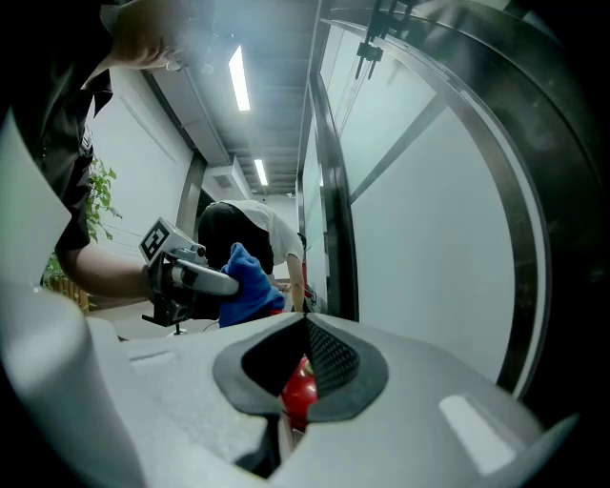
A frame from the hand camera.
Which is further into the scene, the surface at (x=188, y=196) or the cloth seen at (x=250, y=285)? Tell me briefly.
The surface at (x=188, y=196), I'd say.
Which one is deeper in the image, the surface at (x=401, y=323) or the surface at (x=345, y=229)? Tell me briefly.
It would be the surface at (x=345, y=229).
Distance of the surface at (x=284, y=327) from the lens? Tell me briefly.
That's 3.4 inches.
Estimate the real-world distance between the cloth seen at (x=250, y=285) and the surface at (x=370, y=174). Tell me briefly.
21.8 inches
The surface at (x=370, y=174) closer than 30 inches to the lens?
Yes.
